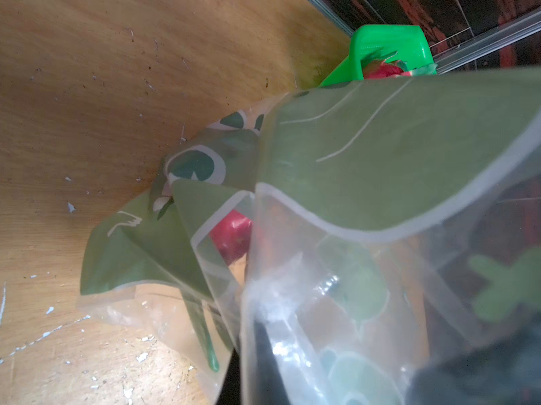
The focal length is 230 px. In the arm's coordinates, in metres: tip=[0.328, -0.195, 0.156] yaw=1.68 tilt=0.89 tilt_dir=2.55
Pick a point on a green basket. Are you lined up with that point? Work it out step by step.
Green basket: pixel (376, 41)
Where the gripper would land if lowered straight down: (148, 286)
Error right in the picture ≈ 0.274 m
Error up in the picture ≈ 0.318 m
Picture right, in the arm's axes = (cos(yaw), sin(yaw)) = (cos(1.68), sin(1.68)) = (-0.109, 0.994)
Picture up, in the arm's axes = (-sin(yaw), cos(yaw)) = (-0.994, -0.109)
Move = error right × picture right + error up × picture up = 0.274 × (-0.109, 0.994) + 0.318 × (-0.994, -0.109) = (-0.346, 0.238) m
New position = tip + move = (0.328, -0.195) + (-0.346, 0.238) = (-0.018, 0.043) m
Distance to move = √((-0.346)² + 0.238²) = 0.420 m
Lined up (within 0.02 m)? 0.420 ≥ 0.02, so no
